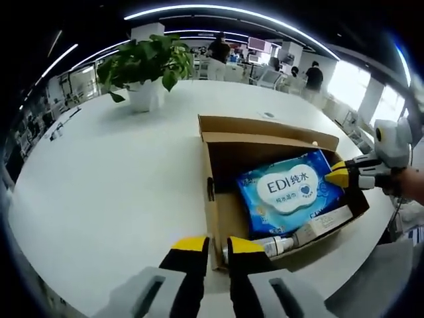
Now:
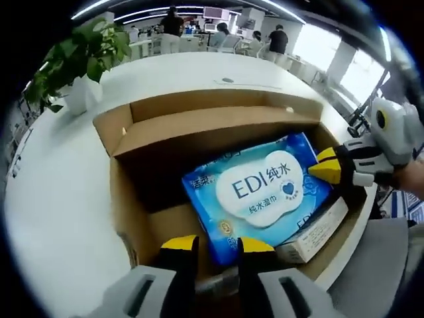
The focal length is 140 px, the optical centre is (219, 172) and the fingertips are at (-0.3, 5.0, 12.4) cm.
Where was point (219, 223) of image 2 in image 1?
[256, 206]
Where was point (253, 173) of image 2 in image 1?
[281, 178]
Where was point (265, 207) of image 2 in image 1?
[287, 200]
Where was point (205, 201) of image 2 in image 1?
[249, 192]
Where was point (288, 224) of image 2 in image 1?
[303, 215]
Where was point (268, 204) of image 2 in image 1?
[289, 198]
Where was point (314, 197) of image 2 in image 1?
[325, 198]
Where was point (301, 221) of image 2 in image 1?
[313, 214]
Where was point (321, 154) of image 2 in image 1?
[335, 165]
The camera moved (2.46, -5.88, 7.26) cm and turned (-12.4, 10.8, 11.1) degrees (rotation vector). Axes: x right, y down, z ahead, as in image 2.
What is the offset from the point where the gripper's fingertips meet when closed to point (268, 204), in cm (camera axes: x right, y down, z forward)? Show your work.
Same point in image 1: (289, 198)
Lens distortion: small
With the camera's turn undone = (289, 198) rotated by (12.4, -10.8, -11.1) degrees = (259, 156)
Disparity in y = 156 - 204 = -48 px
Pixels from centre = 156 - 172 = -16 px
Depth = (focal length * move down - pixels from centre * move ahead) / disparity = (140 * (-5.88) - (-16) * 7.26) / (-48) = (-823.2 - (-116.16)) / (-48) = -707.04 / (-48) = 14.7 cm
Right of the camera ~ 5.5 cm
Down from the camera ~ 3.5 cm
Offset = (right, down, depth) - fingertips = (5.5, 3.5, 14.7) - (-0.3, 5.0, 12.4) = (5.8, -1.5, 2.3) cm
Between the fingers? no
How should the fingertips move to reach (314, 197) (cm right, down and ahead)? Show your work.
Same point in image 1: (325, 198)
Lens distortion: noticeable, but triangulation still works here
With the camera's turn undone = (325, 198) rotated by (12.4, -10.8, -11.1) degrees = (288, 150)
Disparity in y = 150 - 197 = -47 px
Pixels from centre = 150 - 172 = -22 px
Depth = (focal length * move down - pixels from centre * move ahead) / disparity = (140 * (-5.88) - (-22) * 7.26) / (-47) = (-823.2 - (-159.72)) / (-47) = -663.48 / (-47) = 14.1 cm
Right of the camera ~ 11.7 cm
Down from the camera ~ 3.0 cm
Offset = (right, down, depth) - fingertips = (11.7, 3.0, 14.1) - (-0.3, 5.0, 12.4) = (12.0, -2.0, 1.7) cm
Between the fingers? no
